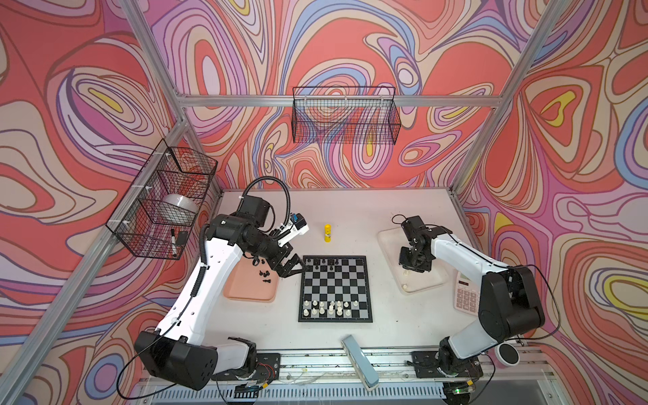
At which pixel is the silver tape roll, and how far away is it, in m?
(181, 201), 0.753 m
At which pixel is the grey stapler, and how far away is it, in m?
(365, 370), 0.695 m
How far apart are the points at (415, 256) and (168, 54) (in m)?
1.022
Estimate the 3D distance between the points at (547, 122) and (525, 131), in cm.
8.7
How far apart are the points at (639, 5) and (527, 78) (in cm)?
30.5
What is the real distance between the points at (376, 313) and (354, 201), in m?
0.560
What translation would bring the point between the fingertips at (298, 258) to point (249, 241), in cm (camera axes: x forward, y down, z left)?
-19.3, -7.1, 8.1
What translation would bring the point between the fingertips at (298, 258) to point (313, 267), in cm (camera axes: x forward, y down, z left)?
22.9, 7.7, -3.2
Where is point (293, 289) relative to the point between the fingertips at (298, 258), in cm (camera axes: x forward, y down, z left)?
20.3, 15.2, 4.1
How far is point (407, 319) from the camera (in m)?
0.846
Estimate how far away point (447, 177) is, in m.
1.249
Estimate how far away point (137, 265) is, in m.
0.738
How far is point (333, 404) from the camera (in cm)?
69.3
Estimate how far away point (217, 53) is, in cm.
81.8
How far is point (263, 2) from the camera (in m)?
0.729
